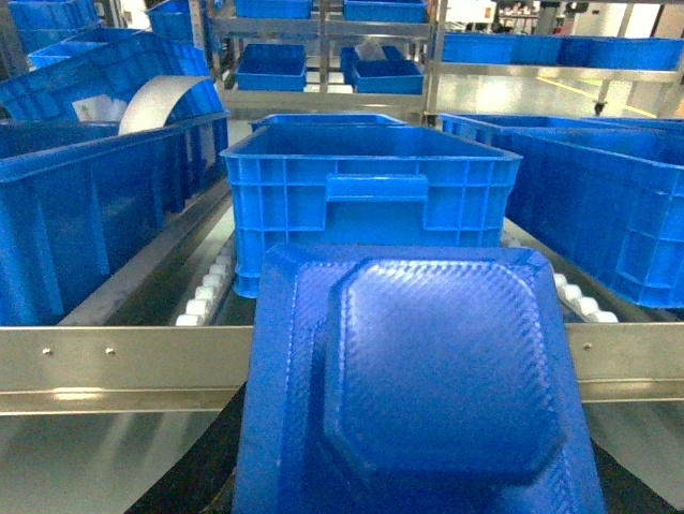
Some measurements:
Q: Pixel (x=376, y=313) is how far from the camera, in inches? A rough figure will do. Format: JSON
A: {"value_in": 3}
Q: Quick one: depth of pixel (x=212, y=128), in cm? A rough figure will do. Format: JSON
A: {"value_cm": 109}
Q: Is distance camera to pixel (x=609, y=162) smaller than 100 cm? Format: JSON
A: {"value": true}
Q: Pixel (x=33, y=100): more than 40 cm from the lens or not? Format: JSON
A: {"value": true}
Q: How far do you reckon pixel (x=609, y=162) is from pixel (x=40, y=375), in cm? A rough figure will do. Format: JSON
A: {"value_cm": 66}
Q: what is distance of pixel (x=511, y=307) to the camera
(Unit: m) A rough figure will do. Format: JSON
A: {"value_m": 0.07}
